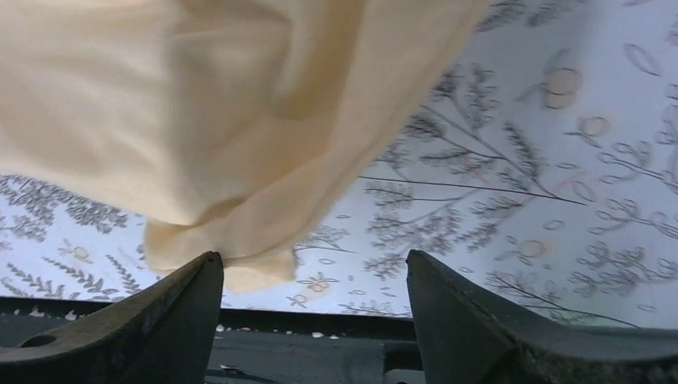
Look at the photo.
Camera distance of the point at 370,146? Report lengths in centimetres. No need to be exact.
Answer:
16 cm.
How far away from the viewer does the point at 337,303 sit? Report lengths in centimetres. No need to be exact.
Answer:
21 cm.
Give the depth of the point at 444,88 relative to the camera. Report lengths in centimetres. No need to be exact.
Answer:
15 cm.
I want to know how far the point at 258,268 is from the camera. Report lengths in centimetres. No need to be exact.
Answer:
21 cm.
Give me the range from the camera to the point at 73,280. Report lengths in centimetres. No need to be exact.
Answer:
24 cm.
